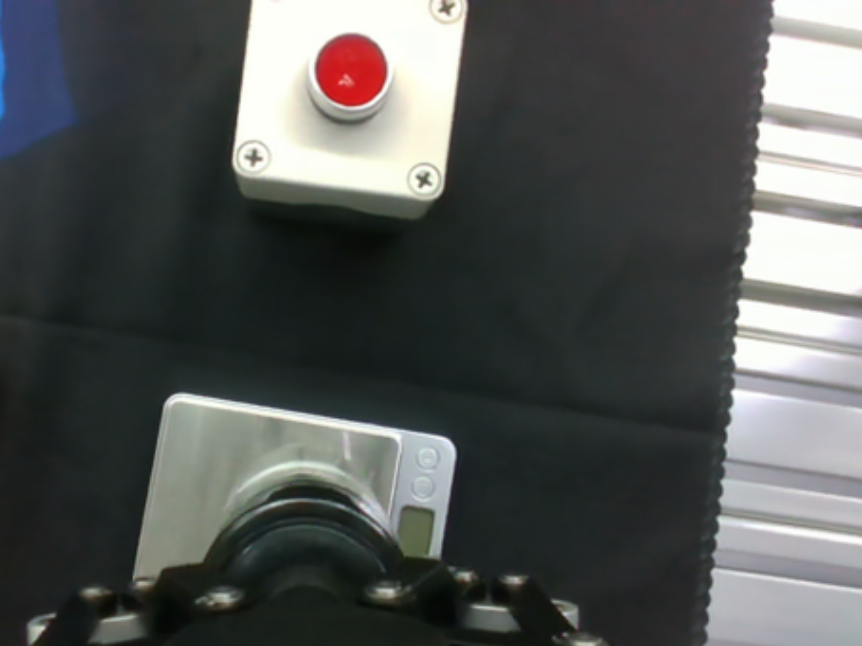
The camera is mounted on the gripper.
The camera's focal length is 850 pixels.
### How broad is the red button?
About 2.4 centimetres.

